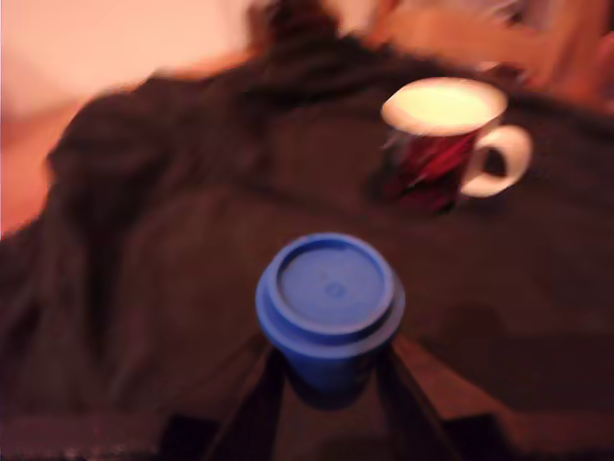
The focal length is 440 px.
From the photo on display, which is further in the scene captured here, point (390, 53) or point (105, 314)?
point (390, 53)

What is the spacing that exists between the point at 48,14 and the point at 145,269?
36.8 centimetres

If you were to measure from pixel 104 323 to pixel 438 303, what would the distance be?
213mm

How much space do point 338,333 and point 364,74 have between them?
496 millimetres

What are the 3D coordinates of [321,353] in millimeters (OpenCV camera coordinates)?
(3, 24, 86)

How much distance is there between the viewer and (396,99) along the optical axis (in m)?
0.345

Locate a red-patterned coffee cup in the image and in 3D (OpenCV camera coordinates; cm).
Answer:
[442,145], at (10.0, -6.2, 31.9)

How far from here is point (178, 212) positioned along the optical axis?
0.361 metres

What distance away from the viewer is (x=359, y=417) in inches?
8.90

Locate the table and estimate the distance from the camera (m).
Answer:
(173, 259), 0.320 m

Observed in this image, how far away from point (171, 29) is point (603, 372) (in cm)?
61.3

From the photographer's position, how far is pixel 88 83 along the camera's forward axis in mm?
547

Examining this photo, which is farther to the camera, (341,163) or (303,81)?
(303,81)

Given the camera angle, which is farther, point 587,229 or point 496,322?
point 587,229

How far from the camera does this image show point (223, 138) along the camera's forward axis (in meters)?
0.412

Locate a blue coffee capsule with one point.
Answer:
(328, 305)

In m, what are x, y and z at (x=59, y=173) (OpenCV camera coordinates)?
(-0.187, -0.044, 0.333)

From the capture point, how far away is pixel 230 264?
0.314 m

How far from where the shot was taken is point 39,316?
0.912 ft

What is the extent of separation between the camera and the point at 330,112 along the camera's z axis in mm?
491
